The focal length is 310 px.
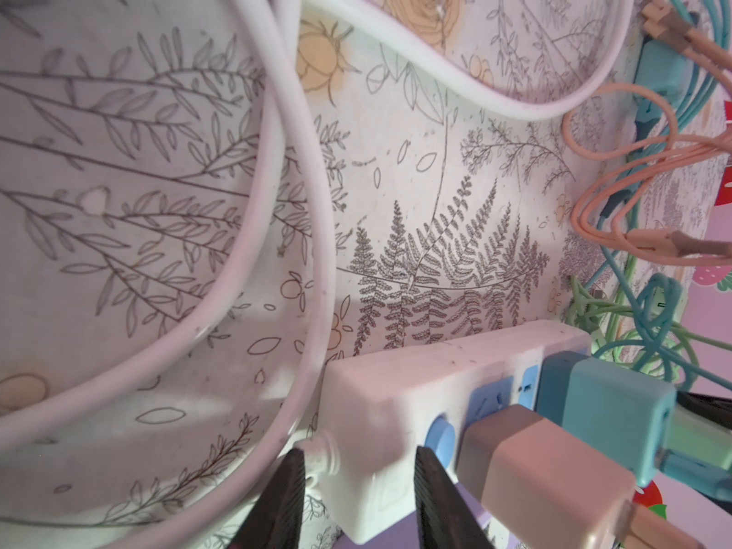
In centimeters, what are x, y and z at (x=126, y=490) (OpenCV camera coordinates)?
(-6.5, 5.5, 8.0)

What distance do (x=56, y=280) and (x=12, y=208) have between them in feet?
0.049

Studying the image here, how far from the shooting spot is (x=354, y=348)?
0.393 ft

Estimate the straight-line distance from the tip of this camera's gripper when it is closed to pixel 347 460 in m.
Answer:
0.008

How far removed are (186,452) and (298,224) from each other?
0.072 m

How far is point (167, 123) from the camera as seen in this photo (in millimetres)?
74

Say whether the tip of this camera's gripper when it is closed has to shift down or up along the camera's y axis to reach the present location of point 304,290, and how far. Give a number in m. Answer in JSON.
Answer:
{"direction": "up", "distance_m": 0.050}

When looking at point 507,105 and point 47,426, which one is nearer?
point 47,426

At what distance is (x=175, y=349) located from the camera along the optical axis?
0.082 meters

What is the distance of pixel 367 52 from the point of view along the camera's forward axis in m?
0.104

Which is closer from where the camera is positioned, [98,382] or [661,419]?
[98,382]

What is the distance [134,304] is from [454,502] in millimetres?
88

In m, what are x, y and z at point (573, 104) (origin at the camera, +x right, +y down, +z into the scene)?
(0.108, -0.082, 0.166)

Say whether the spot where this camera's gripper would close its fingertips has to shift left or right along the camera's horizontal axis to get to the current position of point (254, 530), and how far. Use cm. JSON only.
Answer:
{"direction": "left", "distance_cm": 2.1}

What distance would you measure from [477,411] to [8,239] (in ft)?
0.484

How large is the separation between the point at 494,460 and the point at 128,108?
5.75 inches

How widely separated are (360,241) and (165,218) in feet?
0.199

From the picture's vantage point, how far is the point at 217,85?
8.0 cm

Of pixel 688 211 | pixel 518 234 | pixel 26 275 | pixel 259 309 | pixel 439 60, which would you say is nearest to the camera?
pixel 26 275

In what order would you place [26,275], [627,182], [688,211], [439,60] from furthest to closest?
[688,211], [627,182], [439,60], [26,275]

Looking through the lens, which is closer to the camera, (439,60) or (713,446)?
(439,60)

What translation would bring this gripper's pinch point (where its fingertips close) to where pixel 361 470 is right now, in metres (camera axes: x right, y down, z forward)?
(0.001, 0.003, 0.002)

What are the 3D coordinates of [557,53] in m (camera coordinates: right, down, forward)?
(0.103, -0.111, 0.172)

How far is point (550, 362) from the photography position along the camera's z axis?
0.159 m

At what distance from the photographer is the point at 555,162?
19.0 centimetres

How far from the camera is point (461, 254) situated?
0.151m

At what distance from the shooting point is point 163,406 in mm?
82
